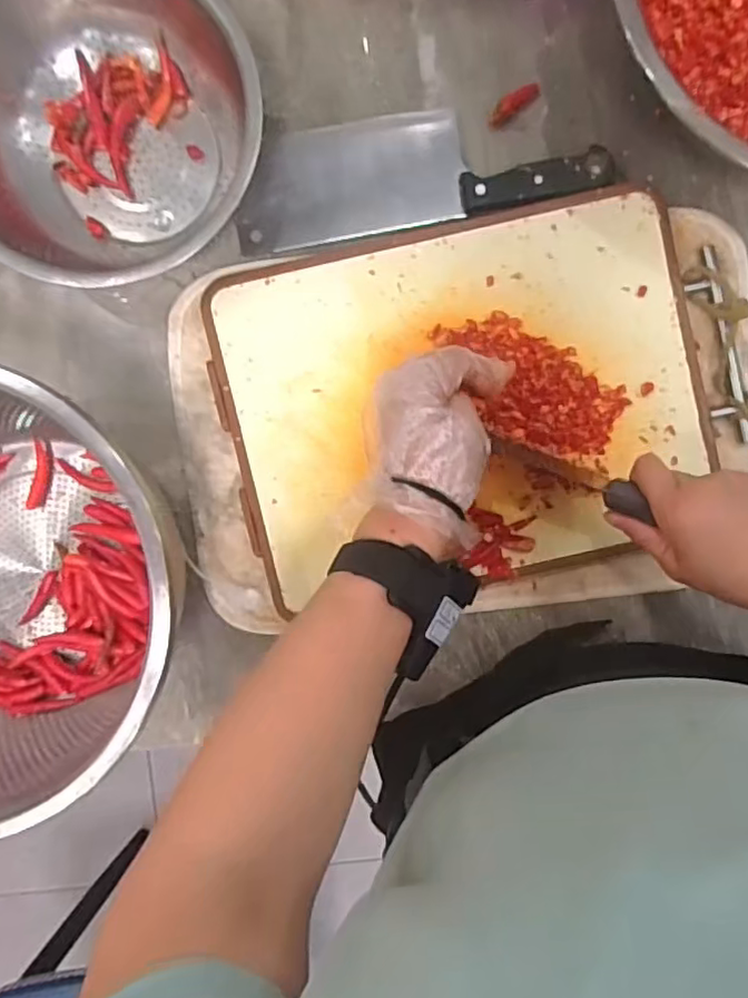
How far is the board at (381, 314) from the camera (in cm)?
47.3
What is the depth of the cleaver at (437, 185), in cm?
47.6
